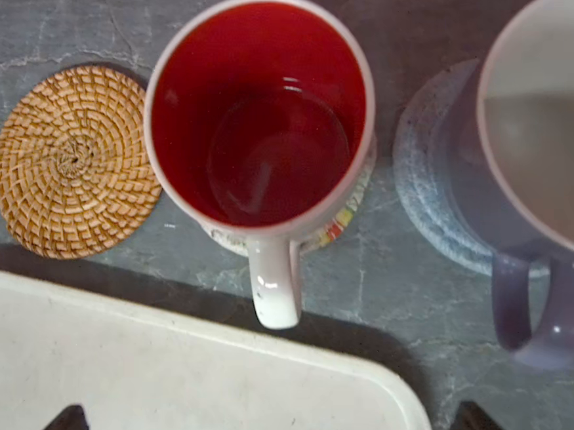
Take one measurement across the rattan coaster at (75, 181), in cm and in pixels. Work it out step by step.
True size: about 10.5 cm
Edge pixels: (57, 73), (89, 254)
Size in pixels = sqrt((89 - 57)^2 + (254 - 73)^2) = 184 px
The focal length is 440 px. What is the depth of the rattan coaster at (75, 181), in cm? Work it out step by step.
Depth = focal length * true size / size in pixels = 440 * 10.5 / 184 = 25.1 cm
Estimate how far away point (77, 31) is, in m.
0.277
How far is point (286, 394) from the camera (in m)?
0.218
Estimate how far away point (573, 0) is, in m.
0.145
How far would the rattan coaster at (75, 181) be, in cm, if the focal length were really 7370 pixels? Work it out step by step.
Depth = focal length * true size / size in pixels = 7370 * 10.5 / 184 = 420.6 cm
